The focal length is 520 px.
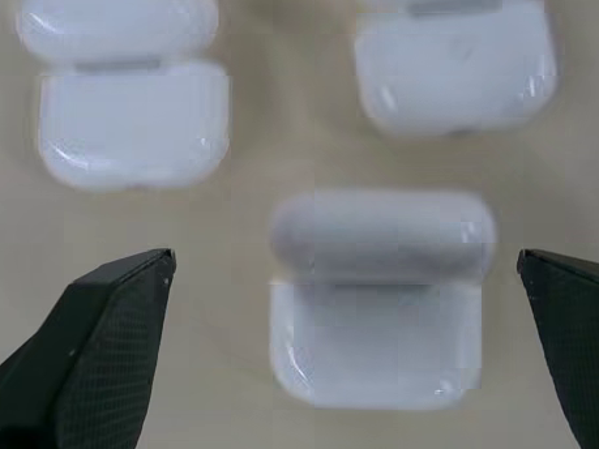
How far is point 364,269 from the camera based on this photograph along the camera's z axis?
4.20 inches

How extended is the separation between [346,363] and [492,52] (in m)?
0.078

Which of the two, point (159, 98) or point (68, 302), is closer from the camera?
point (68, 302)

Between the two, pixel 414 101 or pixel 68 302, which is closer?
pixel 68 302

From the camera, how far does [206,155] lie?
4.84 inches

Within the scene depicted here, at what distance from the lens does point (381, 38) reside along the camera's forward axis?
4.86 inches

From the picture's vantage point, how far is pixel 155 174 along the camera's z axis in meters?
0.124

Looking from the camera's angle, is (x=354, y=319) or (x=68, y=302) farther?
(x=354, y=319)

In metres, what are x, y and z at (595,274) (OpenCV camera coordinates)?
(0.046, 0.008, 0.078)

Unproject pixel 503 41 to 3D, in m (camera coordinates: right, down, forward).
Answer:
(0.047, -0.043, 0.118)

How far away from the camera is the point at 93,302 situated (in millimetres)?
71

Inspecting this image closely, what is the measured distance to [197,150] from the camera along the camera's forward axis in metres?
0.123

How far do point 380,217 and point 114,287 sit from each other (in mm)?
56

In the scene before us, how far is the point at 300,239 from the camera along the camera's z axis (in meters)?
0.109

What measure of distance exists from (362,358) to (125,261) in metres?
0.051

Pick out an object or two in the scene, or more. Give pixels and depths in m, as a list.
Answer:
- white case [379, 302]: 0.107 m

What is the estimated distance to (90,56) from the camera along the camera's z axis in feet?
0.420
